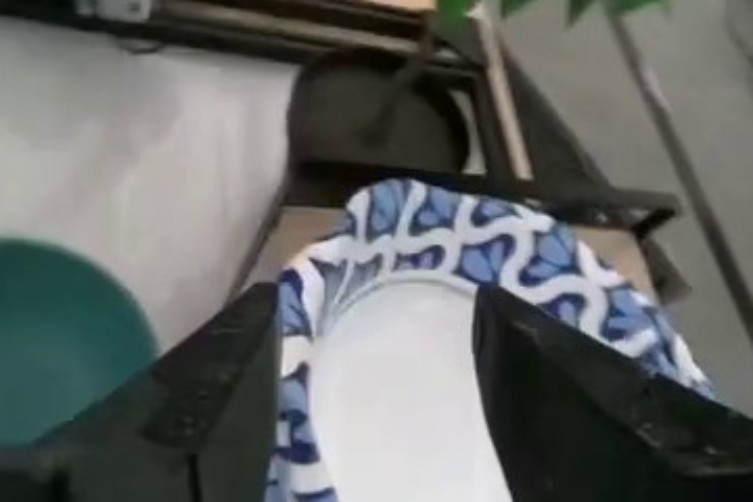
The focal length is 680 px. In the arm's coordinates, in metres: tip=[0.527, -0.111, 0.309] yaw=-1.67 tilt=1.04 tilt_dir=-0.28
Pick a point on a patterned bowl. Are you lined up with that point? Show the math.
Patterned bowl: at (423, 331)
Going straight down, the gripper lands: below the image
Error right in the image ~ 0.076 m
Error up in the image ~ 0.069 m
Image right, in the arm's axes = (cos(yaw), sin(yaw)) = (cos(-1.67), sin(-1.67)) = (-0.099, -0.995)
Image up, in the arm's axes = (-sin(yaw), cos(yaw)) = (0.995, -0.099)
Move = error right * image right + error up * image up = 0.076 * (-0.099, -0.995) + 0.069 * (0.995, -0.099) = (0.061, -0.082) m
Goal = tip + move = (0.527, -0.111) + (0.061, -0.082) = (0.588, -0.193) m
Length of the move = sqrt(0.061**2 + (-0.082)**2) = 0.102 m
Lined up (within 0.02 m)? 0.102 >= 0.02, so no
